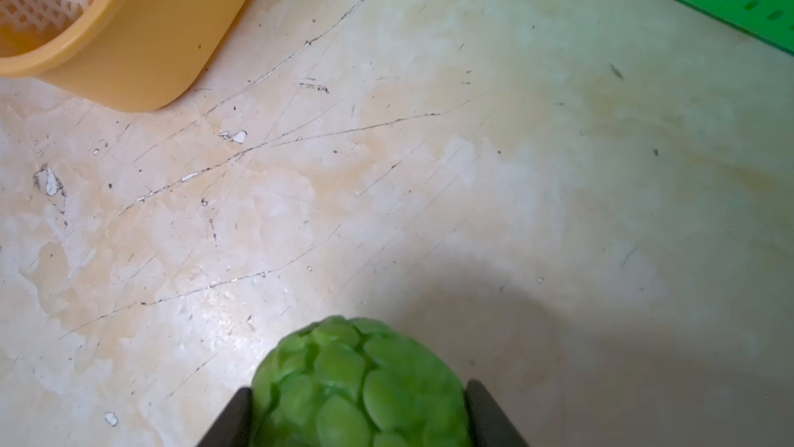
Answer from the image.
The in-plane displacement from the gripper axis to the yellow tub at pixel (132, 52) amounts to 3.5 in to the left and 3.1 in up.
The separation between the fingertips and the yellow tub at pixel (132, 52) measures 5.9 in.
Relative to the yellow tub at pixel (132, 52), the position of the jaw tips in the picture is lower.
